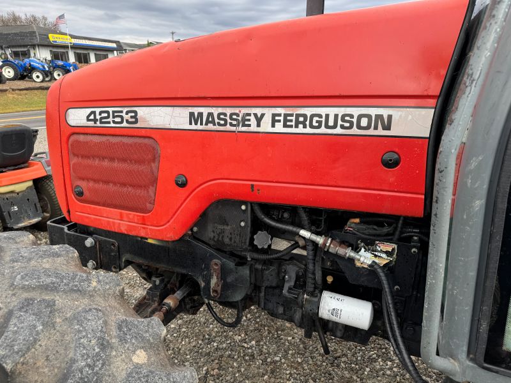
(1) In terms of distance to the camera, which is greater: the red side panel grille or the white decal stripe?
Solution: red side panel grille
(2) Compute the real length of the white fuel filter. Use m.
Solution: 0.20
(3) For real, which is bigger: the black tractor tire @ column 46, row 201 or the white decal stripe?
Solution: white decal stripe
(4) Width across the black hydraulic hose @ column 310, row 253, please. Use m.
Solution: 0.03
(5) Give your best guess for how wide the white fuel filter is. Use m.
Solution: 0.10
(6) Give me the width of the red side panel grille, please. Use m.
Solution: 0.31
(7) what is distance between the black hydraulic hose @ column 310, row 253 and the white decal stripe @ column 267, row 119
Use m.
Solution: 0.52
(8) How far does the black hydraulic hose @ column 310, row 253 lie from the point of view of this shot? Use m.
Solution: 1.95
